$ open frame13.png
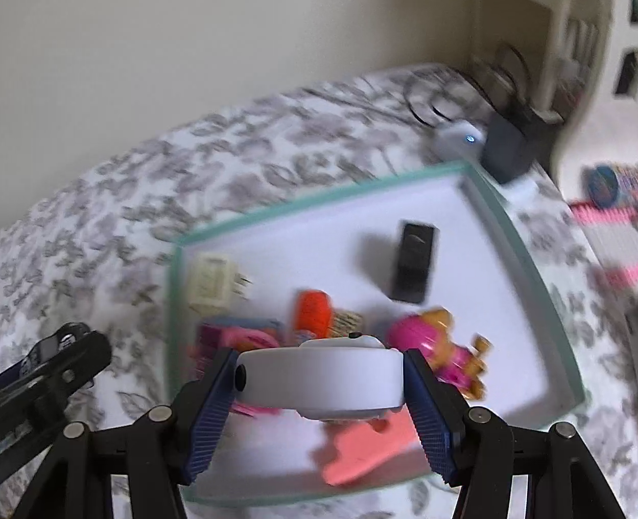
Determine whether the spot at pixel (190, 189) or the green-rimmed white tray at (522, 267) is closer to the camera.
the green-rimmed white tray at (522, 267)
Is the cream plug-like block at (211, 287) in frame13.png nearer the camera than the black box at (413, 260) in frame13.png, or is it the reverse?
the black box
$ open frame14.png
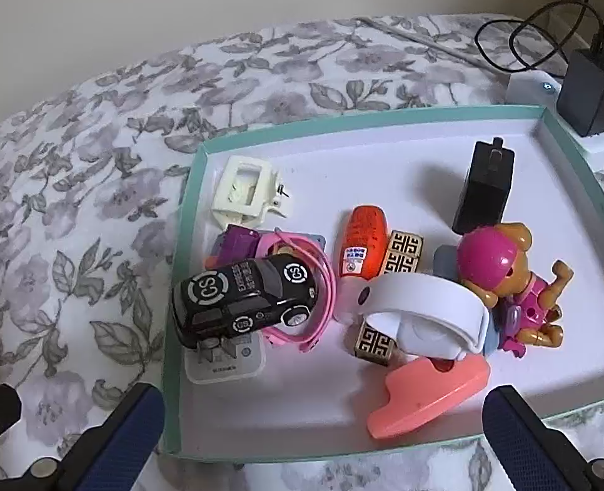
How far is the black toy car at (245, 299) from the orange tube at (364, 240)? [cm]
roughly 8.9 centimetres
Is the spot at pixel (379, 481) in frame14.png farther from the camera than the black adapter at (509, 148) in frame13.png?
no
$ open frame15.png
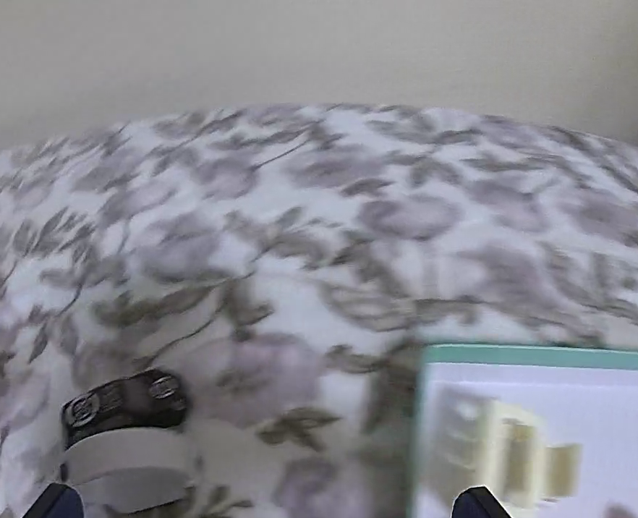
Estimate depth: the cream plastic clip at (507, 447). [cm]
roughly 16.2 centimetres
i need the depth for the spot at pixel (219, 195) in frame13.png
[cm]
roughly 34.4 centimetres
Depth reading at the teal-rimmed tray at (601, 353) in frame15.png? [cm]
roughly 19.0 centimetres
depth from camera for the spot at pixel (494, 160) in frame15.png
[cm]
roughly 34.3 centimetres
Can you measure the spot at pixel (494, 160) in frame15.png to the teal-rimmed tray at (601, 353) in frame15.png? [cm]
roughly 19.7 centimetres
